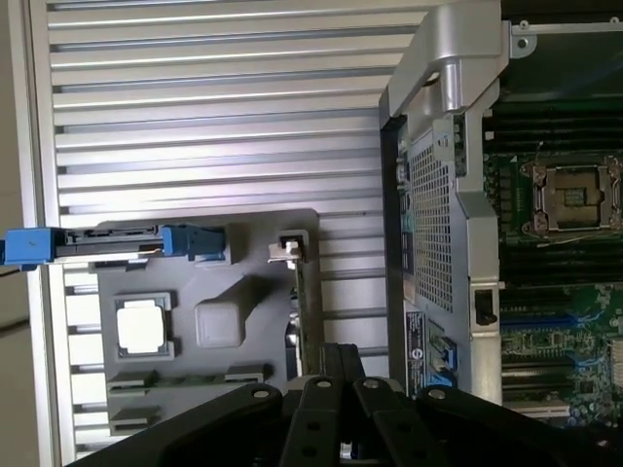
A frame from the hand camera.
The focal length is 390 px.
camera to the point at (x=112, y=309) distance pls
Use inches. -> roughly 14.5 inches
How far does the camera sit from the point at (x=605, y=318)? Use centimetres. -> roughly 36.2 centimetres
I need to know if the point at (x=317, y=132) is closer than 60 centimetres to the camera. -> yes
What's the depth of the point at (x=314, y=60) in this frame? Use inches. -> roughly 14.8 inches
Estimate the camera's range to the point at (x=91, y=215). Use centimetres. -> roughly 37.9 centimetres
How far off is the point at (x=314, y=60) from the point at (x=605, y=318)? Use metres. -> roughly 0.374 metres
